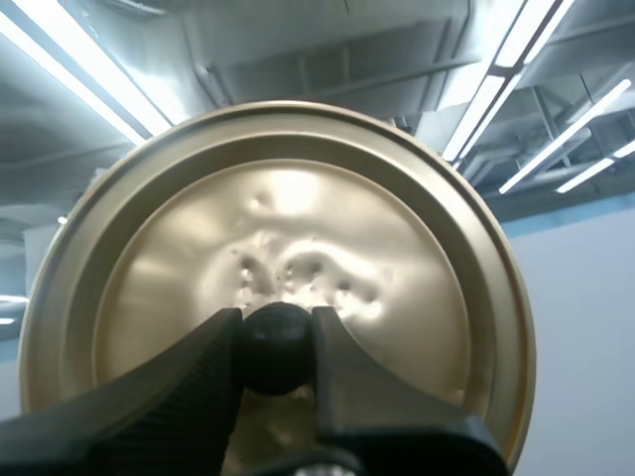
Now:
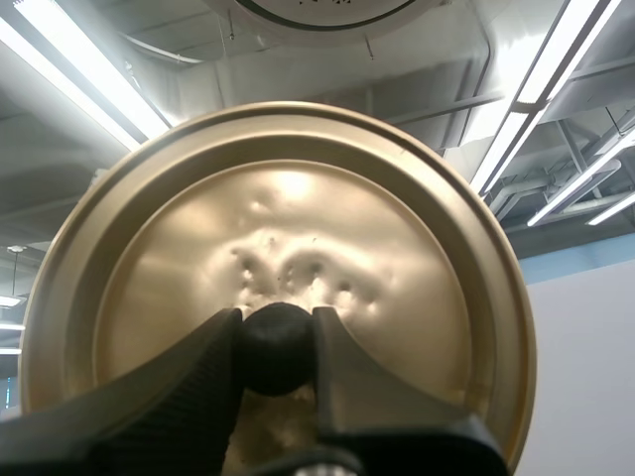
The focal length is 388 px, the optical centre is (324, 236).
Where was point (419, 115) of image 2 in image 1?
[396, 77]
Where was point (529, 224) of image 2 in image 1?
[501, 191]
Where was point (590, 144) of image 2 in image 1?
[563, 112]
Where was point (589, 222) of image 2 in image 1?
[558, 190]
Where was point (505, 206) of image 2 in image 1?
[479, 173]
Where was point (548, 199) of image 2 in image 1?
[520, 166]
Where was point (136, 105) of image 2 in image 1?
[96, 58]
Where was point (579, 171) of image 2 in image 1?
[551, 138]
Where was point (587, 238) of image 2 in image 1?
[555, 205]
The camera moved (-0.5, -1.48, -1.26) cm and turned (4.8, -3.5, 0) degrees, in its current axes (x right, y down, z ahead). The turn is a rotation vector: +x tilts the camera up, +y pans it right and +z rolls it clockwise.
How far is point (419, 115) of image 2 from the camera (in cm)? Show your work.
Match in image 1: (396, 77)
Lens distortion: small
With the camera's turn undone = (396, 77) rotated by (-4.8, 3.5, 0) degrees = (418, 112)
Shift in y = 112 - 115 = -3 px, too small to triangulate
Estimated depth ≈ 219.6 cm
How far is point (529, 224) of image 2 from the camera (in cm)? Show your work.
Match in image 1: (501, 191)
Lens distortion: small
With the camera's turn undone = (501, 191) rotated by (-4.8, 3.5, 0) degrees = (529, 223)
Shift in y = 223 - 224 = -1 px, too small to triangulate
Estimated depth ≈ 443.4 cm
